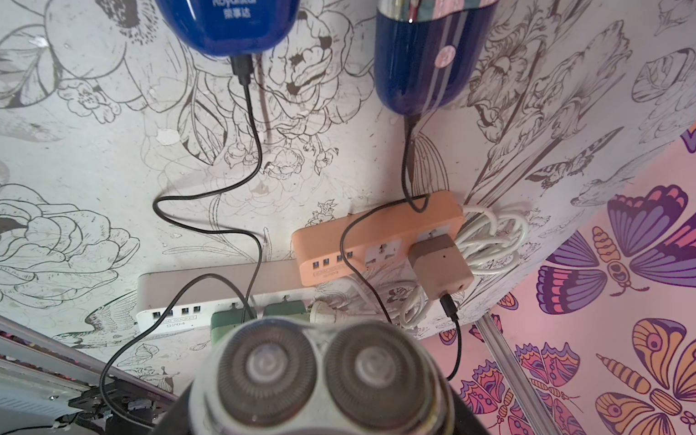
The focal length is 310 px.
which one closer to camera, the power strips at x=376, y=242 or the twin round cutting heads at x=374, y=377?
the twin round cutting heads

Work out how far the point at x=18, y=59 is from the camera's viewpoint. (Unit: cm) Roughly is fine. Write numbers in words.
eleven centimetres

Is the point at x=344, y=16 further away from the camera than the point at x=440, y=190? Yes or no?
no

What distance separates the point at x=504, y=90 from the camera, in cm? Roughly is fine. Write numbers in words.
twenty-three centimetres

